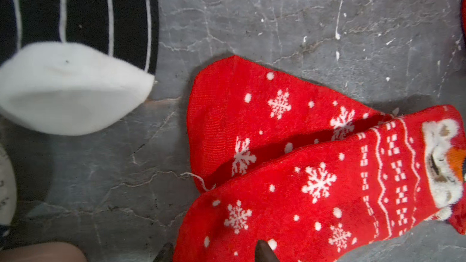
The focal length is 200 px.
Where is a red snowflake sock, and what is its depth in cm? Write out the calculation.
Location: (346, 193)
Endpoints: (286, 154), (338, 257)
Apparent size = sqrt((338 - 286)**2 + (257 - 154)**2) = 115 px
Actual size ~ 7.2 cm
Distance from the camera = focal length * actual size / apparent size = 200 * 7.2 / 115 = 12.5 cm
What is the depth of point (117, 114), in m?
0.10
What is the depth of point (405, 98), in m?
0.17
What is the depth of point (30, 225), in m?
0.10
